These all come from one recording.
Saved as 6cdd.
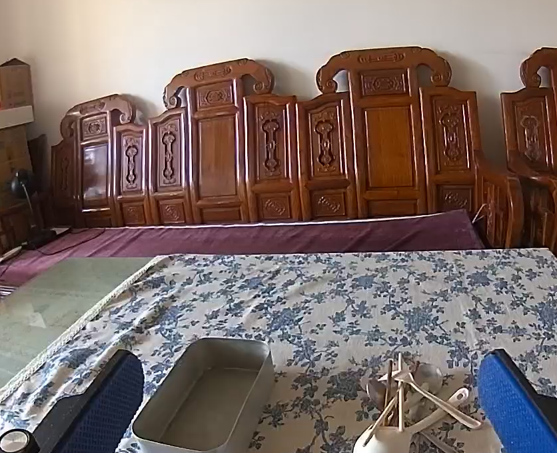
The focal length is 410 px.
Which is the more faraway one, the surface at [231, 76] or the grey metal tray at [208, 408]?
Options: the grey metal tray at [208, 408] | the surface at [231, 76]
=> the surface at [231, 76]
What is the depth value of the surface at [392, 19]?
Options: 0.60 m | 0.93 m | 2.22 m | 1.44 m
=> 1.44 m
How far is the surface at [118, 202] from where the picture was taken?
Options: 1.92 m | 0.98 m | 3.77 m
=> 1.92 m
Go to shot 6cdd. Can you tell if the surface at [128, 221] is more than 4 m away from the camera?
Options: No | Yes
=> No
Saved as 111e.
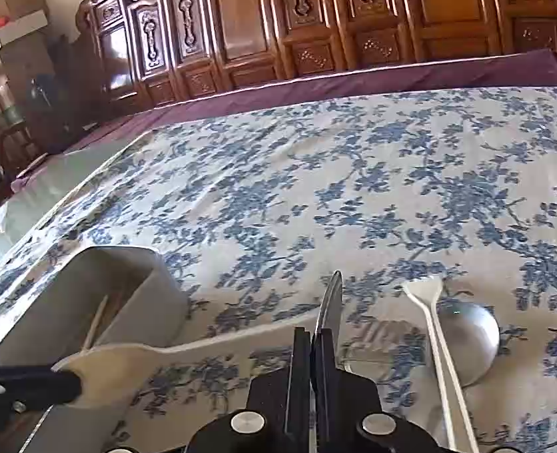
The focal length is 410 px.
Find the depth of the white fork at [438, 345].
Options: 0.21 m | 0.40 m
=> 0.21 m
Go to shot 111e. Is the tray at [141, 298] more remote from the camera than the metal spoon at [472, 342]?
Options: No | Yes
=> Yes
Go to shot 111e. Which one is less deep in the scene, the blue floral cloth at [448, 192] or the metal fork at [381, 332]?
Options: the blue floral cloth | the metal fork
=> the metal fork
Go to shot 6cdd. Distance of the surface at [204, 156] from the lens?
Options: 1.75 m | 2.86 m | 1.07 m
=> 1.75 m
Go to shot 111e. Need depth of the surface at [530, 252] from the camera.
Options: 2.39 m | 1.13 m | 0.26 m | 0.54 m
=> 0.26 m
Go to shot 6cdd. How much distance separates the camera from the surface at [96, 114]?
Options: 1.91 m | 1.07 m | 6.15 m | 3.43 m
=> 1.91 m
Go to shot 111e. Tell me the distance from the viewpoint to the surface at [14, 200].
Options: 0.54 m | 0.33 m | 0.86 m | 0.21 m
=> 0.86 m
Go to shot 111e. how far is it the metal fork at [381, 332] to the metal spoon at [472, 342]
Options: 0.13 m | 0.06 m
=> 0.06 m
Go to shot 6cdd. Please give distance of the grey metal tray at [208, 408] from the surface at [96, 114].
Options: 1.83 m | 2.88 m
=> 1.83 m
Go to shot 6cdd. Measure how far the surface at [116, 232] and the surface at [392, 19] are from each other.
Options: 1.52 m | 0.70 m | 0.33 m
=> 1.52 m
